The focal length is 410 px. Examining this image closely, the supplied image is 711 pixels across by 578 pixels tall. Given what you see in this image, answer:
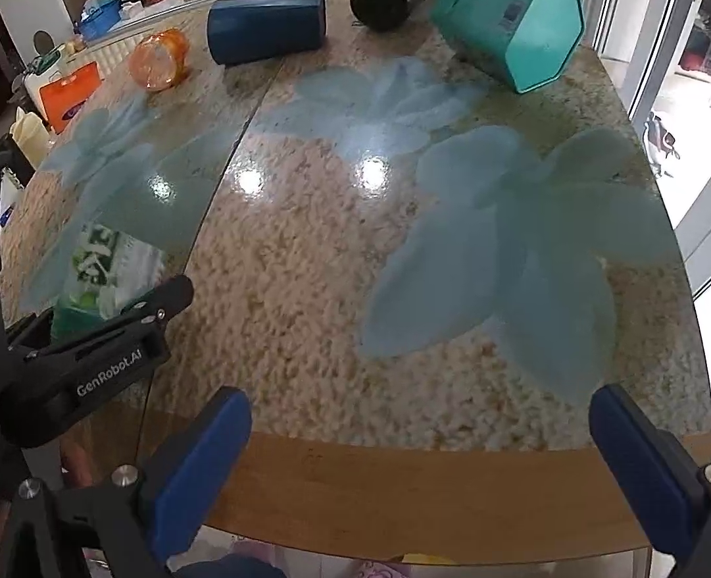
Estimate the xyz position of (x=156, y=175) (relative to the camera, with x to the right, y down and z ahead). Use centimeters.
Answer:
(-17.3, -9.3, 30.6)

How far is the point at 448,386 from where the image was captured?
7.49 inches

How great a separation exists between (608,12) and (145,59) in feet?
5.28

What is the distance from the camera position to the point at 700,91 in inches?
46.75

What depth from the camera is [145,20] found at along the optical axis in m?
1.53

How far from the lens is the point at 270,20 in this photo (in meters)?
0.32

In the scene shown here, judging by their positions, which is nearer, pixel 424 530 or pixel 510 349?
pixel 424 530

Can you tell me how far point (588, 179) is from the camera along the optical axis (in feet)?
0.78

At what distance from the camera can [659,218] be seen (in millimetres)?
213

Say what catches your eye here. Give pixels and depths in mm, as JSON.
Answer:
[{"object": "cup", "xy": [95, 278], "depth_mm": 183}]

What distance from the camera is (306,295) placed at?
0.23 metres

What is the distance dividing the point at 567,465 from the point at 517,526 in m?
0.04

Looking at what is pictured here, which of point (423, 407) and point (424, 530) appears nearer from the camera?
point (424, 530)

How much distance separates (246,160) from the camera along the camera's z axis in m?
0.29

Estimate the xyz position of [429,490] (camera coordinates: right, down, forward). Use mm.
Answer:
(31, 93, 168)

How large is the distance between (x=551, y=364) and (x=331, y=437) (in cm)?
11.6

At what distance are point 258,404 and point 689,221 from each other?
3.016 ft

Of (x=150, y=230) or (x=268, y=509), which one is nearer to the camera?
(x=268, y=509)
